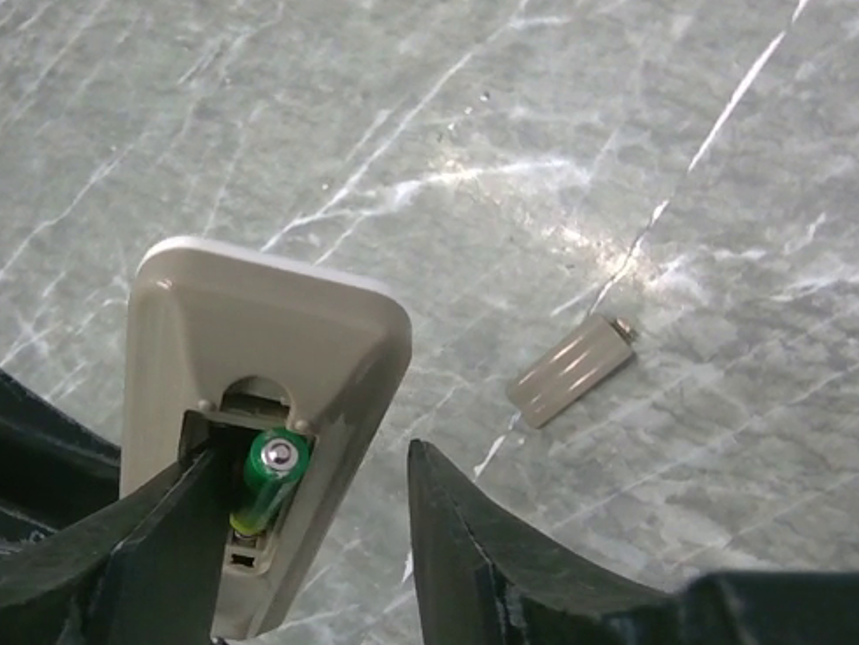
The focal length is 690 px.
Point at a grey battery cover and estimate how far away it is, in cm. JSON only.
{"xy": [572, 374], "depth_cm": 30.5}
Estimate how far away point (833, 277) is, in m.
0.265
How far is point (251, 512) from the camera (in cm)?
14.0
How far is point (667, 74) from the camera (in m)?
0.298
